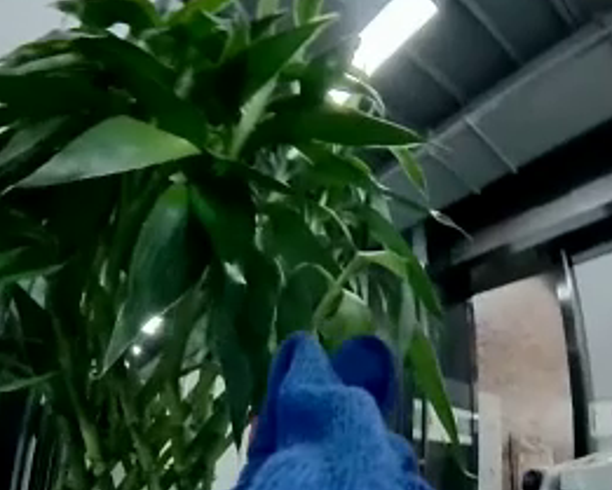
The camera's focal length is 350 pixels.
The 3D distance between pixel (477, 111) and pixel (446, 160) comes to 0.4m.
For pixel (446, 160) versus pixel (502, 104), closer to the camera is pixel (502, 104).
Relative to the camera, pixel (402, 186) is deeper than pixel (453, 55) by 0.6m.
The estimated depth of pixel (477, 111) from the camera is 2.0m.
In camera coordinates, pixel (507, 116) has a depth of 2.0m.
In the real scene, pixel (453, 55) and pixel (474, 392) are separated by 2.4m, point to point.
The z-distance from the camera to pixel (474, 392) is 2.5m.
